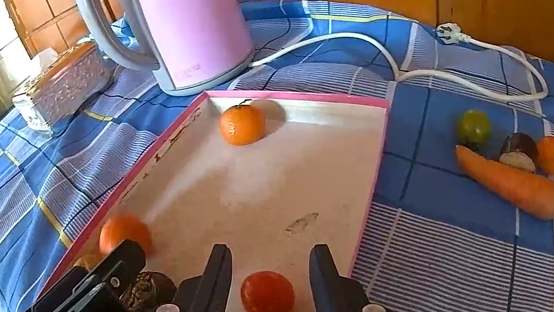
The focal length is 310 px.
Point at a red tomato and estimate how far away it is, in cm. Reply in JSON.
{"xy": [266, 292], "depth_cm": 15.4}
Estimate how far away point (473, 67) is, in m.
0.293
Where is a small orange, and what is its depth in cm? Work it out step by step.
Location: (241, 124)
Edges: (220, 133), (263, 116)
Size in the image = √((263 − 220)² + (133 − 116)²) = 46 px
Physical size ≈ 4.1 cm
Distance from the camera = focal length × physical size / size in the image = 310 × 4.1 / 46 = 27.6 cm
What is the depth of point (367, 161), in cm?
23.4
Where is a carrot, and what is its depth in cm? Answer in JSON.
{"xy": [532, 192], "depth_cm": 16.3}
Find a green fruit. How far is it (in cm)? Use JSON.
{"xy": [473, 129], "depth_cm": 21.7}
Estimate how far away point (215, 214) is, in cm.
23.0
